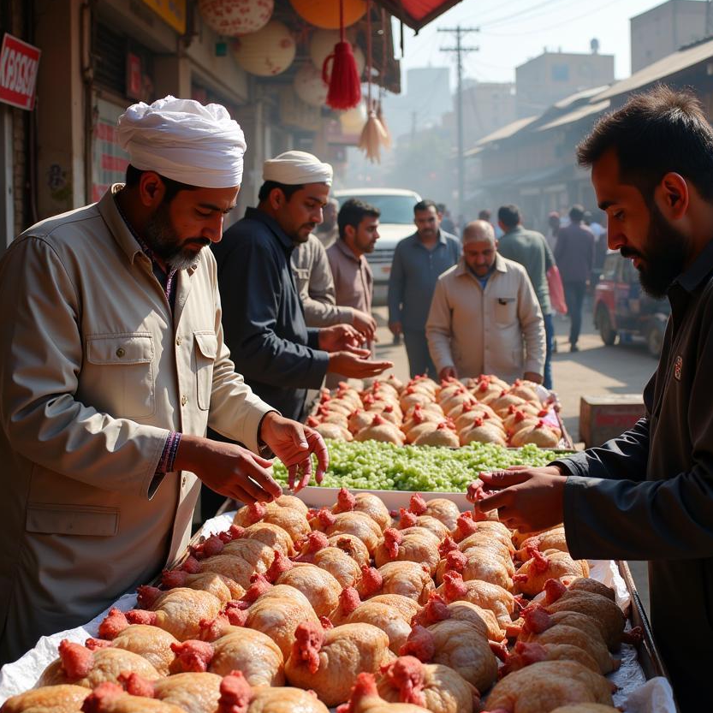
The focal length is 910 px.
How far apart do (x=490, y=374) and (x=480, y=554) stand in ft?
13.9

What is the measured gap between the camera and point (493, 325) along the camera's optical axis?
6841mm

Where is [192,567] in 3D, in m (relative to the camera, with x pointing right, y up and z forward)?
(-0.48, -0.61, 2.64)

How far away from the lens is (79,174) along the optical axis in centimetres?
670

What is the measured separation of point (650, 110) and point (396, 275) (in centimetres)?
709

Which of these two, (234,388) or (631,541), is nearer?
(631,541)

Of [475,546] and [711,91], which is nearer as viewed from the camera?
[475,546]

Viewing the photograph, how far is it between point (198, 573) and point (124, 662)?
66cm

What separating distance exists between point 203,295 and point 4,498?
0.87 meters

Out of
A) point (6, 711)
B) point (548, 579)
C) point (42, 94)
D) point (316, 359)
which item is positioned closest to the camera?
point (6, 711)

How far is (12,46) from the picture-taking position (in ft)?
19.6

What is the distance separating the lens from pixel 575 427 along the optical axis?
31.7 ft

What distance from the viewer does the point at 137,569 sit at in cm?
266

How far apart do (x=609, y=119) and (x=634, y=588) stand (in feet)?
4.43

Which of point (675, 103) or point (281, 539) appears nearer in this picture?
point (675, 103)

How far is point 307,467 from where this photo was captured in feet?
10.5

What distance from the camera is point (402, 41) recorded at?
23.7ft

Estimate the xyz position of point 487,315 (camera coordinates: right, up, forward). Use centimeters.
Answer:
(98, 31, 681)

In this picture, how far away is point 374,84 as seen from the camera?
470 inches

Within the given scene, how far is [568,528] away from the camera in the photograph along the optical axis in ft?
6.45

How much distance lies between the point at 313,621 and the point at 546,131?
36.0 m

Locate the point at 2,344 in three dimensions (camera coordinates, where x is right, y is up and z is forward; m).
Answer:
(-0.92, 0.03, 2.40)

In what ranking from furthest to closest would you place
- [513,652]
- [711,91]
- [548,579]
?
[711,91] → [548,579] → [513,652]
